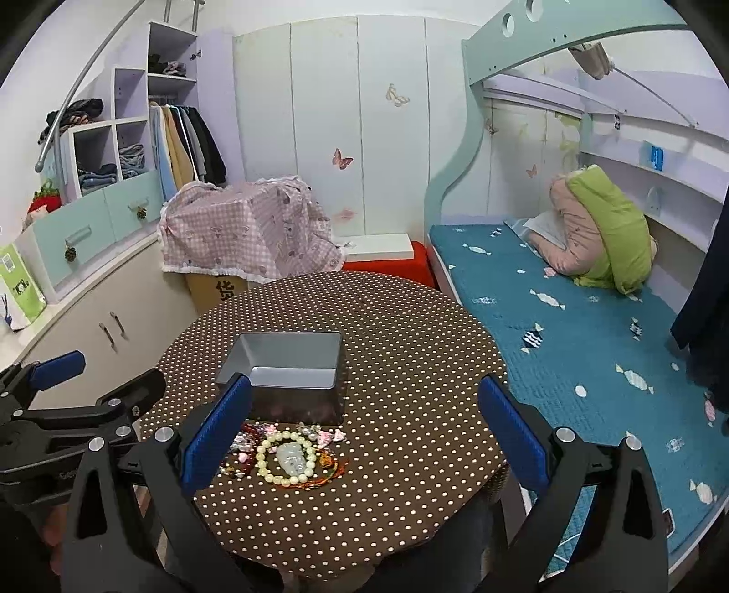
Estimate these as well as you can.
<question>Tell me the distance between the camera and the spot at (403, 110).
a: 78cm b: 136cm c: 45cm d: 26cm</question>
<answer>b</answer>
<question>How far is the spot at (508, 286) away from the spot at (456, 387)?
a: 31cm b: 19cm c: 53cm d: 88cm</question>
<answer>d</answer>
<question>Please verify whether the lens is less than 20cm from the spot at (356, 343).
a: No b: Yes</question>
<answer>a</answer>
<question>What's the camera depth reading for the spot at (140, 212)?
a: 176cm b: 48cm c: 25cm d: 92cm</question>
<answer>d</answer>
<question>I need to know which is nearer the camera, the spot at (508, 286) or the spot at (433, 107).
a: the spot at (433, 107) b: the spot at (508, 286)</question>
<answer>b</answer>
